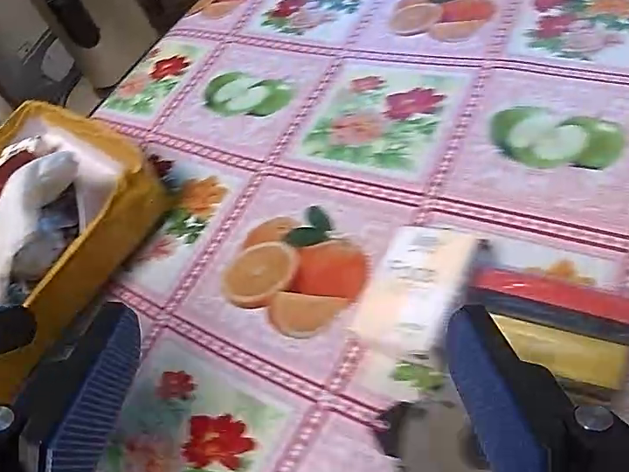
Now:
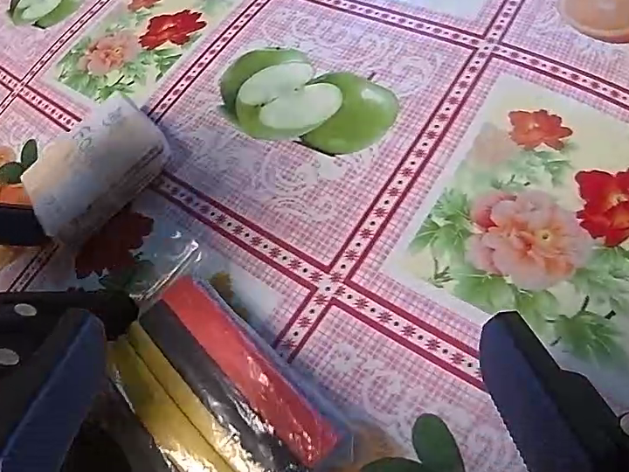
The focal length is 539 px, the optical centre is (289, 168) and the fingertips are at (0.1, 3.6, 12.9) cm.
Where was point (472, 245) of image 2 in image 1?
out of view
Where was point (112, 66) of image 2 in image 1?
[371, 138]
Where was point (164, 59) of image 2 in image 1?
[424, 126]
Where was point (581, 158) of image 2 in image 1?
out of view
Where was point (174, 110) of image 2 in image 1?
[460, 161]
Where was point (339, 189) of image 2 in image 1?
[614, 188]
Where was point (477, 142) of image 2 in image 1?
out of view
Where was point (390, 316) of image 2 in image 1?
out of view
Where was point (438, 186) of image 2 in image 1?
out of view
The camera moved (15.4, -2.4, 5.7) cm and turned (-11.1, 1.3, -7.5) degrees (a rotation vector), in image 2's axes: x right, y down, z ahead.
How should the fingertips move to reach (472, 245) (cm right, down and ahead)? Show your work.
Same point in image 1: out of view, so can't triangulate
Depth: about 17.7 cm
Right of the camera: about 6.3 cm
Down from the camera: about 2.6 cm
From the fingertips = (right, down, depth) - fingertips = (6.3, 2.6, 17.7) - (0.1, 3.6, 12.9) = (6.2, -1.0, 4.8) cm
Between the fingers? no
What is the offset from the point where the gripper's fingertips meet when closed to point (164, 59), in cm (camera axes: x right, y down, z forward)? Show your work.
Same point in image 1: (424, 126)
Lens distortion: small
Without the rotation = (424, 126) rotated by (11.1, -1.3, 7.5) degrees = (426, 37)
Parallax in x = 426 - 164 = 262 px
Pixels from centre = 426 - 289 = 137 px
Depth = (focal length * move right - pixels from centre * move ahead) / parallax = (539 * 15.4 - 137 * 5.7) / 262 = (8300.6 - 780.9) / 262 = 7519.7 / 262 = 28.7 cm
Right of the camera: about -6.9 cm
Down from the camera: about -6.0 cm
From the fingertips = (right, down, depth) - fingertips = (-6.9, -6.0, 28.7) - (0.1, 3.6, 12.9) = (-7.0, -9.6, 15.8) cm
Between the fingers? no
